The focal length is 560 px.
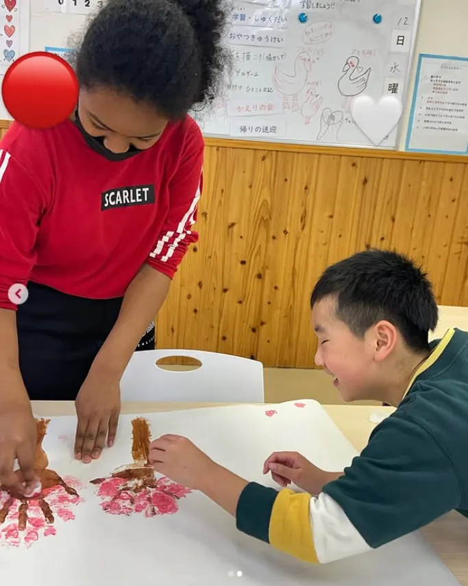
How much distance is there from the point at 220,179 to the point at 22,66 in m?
1.90

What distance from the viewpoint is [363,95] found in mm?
2244

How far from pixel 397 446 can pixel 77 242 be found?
580 millimetres

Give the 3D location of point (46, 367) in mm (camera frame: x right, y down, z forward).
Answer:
(-364, 145, 1086)

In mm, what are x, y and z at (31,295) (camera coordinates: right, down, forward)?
(-370, 4, 1021)

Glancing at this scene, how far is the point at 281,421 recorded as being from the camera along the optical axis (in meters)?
0.96

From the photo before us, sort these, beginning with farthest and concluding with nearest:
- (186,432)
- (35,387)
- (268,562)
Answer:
1. (35,387)
2. (186,432)
3. (268,562)

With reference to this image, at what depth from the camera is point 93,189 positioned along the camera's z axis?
34.1 inches

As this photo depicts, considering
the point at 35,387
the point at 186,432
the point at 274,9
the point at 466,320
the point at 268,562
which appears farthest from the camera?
the point at 274,9

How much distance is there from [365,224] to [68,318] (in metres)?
1.66

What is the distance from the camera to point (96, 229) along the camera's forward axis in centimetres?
90

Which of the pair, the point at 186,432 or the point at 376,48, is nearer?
the point at 186,432

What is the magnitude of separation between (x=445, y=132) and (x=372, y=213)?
0.44 m

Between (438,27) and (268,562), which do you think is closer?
(268,562)

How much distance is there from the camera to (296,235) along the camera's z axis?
241 cm

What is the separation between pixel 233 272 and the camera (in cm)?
243

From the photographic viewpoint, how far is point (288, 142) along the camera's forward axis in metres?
2.28

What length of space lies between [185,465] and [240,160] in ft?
5.75

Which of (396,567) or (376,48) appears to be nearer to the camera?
(396,567)

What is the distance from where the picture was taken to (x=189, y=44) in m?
0.67

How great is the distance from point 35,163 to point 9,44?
1.63 meters

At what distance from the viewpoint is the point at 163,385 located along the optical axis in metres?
1.14

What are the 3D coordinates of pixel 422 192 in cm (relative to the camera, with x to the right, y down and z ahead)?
(81, -43, 240)
